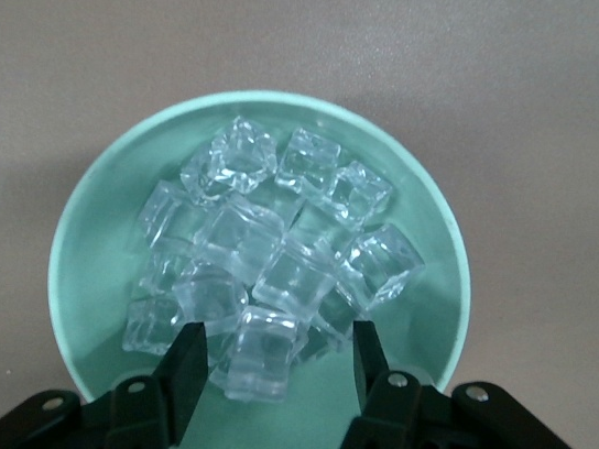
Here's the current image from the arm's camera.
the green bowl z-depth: 15 cm
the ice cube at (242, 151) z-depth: 15 cm
